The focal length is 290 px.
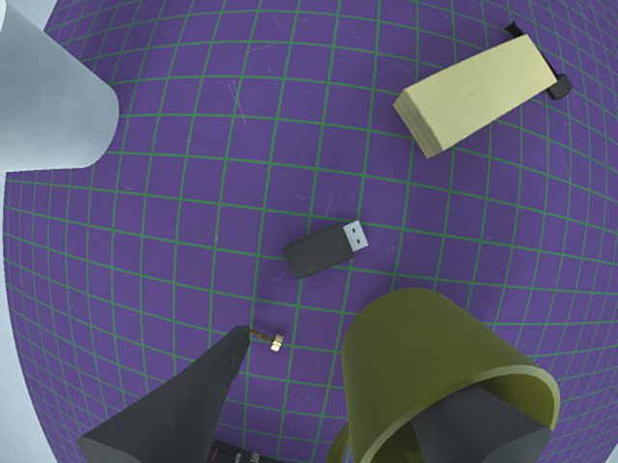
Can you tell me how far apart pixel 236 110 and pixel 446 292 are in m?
0.163

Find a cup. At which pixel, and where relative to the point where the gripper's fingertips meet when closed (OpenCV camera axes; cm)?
(48,101), offset (-12.7, -11.7, -5.7)

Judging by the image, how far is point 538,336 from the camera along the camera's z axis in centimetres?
15.6

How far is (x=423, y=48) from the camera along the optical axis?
0.147 metres

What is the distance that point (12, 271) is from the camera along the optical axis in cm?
17.4

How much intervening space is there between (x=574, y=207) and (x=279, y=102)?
21.5cm

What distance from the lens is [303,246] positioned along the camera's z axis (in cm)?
15.0

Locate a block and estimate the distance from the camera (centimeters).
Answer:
[472, 94], 12.4 centimeters

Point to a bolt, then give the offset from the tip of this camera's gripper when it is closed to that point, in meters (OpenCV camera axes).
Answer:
[268, 339], offset (-0.025, 0.007, 0.010)

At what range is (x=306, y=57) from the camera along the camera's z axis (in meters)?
0.151

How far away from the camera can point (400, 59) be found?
0.148 metres

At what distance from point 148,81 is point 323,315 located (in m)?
0.188

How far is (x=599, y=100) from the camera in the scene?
139mm

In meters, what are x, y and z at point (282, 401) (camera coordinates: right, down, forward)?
(-0.017, 0.111, 0.167)

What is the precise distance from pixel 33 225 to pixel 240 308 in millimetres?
200

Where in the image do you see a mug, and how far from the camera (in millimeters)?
(422, 368), 80 millimeters

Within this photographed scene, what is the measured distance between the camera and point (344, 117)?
0.153 metres

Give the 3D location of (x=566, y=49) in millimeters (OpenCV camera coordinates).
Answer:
(211, -149, 138)

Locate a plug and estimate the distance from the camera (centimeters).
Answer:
[323, 249], 15.0 centimeters
